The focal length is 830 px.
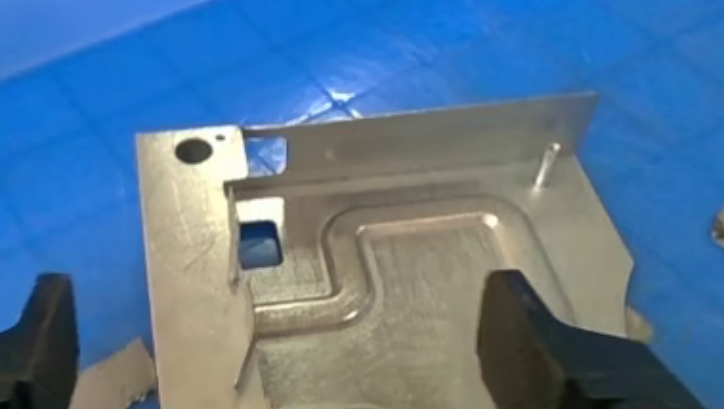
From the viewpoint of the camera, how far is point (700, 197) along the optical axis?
1.092 feet

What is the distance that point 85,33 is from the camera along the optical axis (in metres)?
0.370

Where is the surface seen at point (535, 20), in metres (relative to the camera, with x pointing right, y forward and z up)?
(0.077, 0.405, 0.083)

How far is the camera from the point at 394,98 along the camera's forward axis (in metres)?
0.362

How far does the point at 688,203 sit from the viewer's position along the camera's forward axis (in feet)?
1.084

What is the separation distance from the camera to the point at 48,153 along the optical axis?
326 mm

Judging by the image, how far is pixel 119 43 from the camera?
0.378 m

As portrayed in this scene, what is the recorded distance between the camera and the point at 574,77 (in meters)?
0.377

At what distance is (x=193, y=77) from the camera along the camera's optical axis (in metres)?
0.364

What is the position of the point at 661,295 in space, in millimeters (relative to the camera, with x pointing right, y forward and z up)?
(99, 299, -31)

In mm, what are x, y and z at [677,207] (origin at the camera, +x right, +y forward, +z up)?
(113, 328, -2)

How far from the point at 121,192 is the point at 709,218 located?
0.218 meters

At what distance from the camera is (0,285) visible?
0.914 ft
